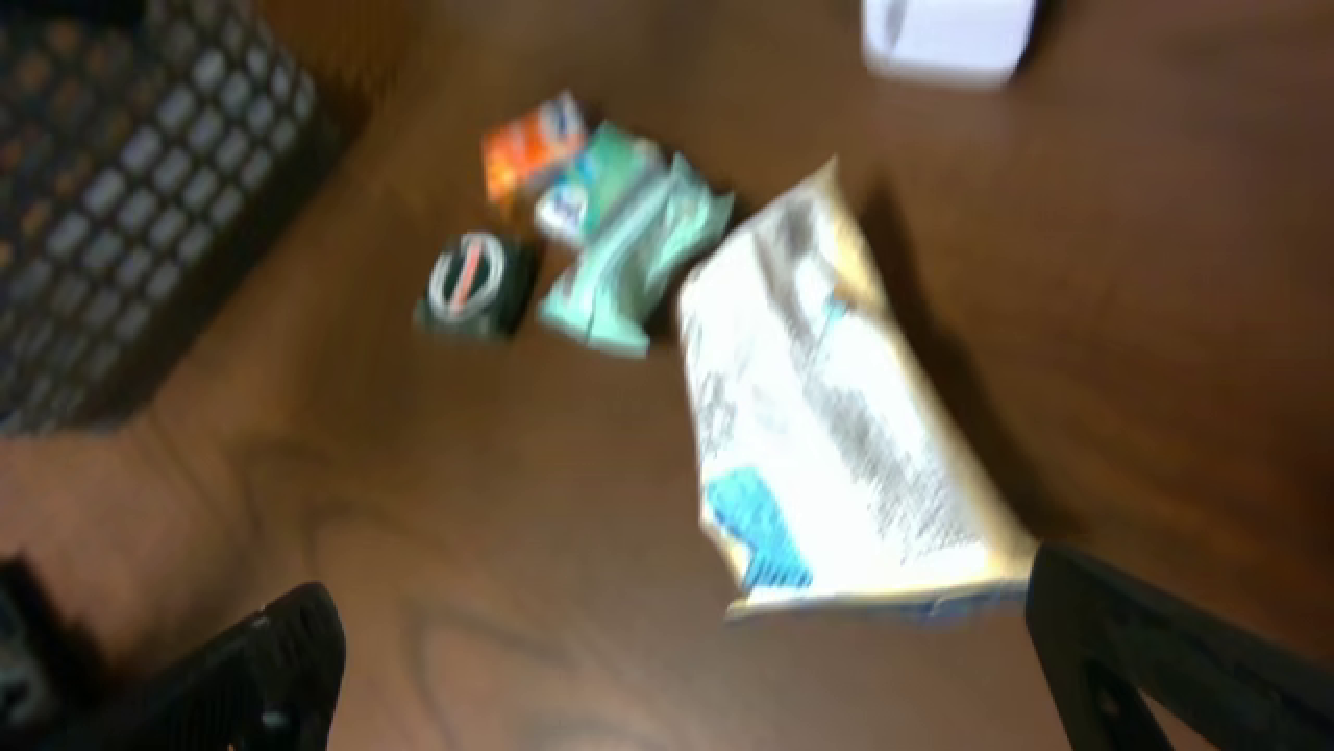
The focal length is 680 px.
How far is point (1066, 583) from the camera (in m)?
0.08
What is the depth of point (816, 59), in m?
0.43
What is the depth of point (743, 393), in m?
0.28
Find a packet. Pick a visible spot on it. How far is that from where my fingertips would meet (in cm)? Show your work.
Where the fingertips would meet: pixel (659, 620), depth: about 9.5 cm
Packet: pixel (855, 514), depth: about 25.5 cm
Ahead = object depth - fingertip depth = 25.5 - 9.5 = 16.0 cm
Right of the fingertips: about 7.4 cm
Down from the fingertips: about 1.9 cm
Total distance = sqrt(ahead^2 + right^2 + down^2) = sqrt(16.0^2 + 7.4^2 + 1.9^2) = 17.7 cm
